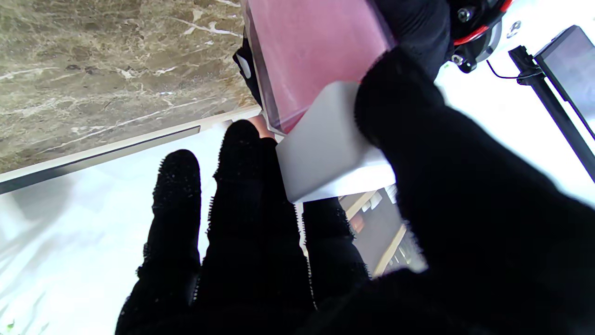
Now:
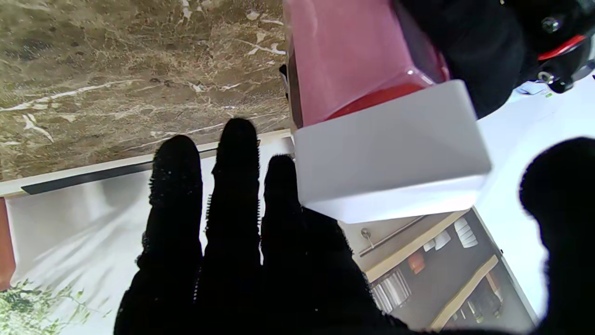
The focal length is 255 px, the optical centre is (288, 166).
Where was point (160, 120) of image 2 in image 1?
[82, 113]
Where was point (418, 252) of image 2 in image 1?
[358, 214]
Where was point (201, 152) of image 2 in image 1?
[134, 145]
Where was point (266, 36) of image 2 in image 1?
[203, 14]
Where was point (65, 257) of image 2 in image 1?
out of view
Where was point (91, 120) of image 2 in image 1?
out of view
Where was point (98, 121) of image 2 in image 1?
[1, 121]
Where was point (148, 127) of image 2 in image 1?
[68, 123]
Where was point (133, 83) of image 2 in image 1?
[44, 73]
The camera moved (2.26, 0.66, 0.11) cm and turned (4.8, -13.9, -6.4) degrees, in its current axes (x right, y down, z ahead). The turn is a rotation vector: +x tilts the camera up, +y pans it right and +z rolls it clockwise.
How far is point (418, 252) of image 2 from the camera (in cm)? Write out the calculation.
In image 1: (358, 214)
Lens distortion: small
With the camera's turn undone = (358, 214) rotated by (-4.8, 13.9, 6.4) degrees = (425, 255)
Shift in x = 425 - 418 = 7 px, too small to triangulate
Depth by eye ≈ 76.2 cm
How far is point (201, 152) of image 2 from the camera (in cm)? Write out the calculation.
In image 1: (134, 145)
Lens distortion: small
With the camera's turn undone = (134, 145) rotated by (-4.8, 13.9, 6.4) degrees = (211, 156)
Shift in x = 211 - 201 = 10 px
Pixels from centre = 211 - 288 = -77 px
Depth = (focal length · move right - pixels from centre · move ahead) / shift = (255 · 2.26 - (-77) · 0.11) / 10 = (576.3 - (-8.47)) / 10 = 584.77 / 10 = 58.5 cm
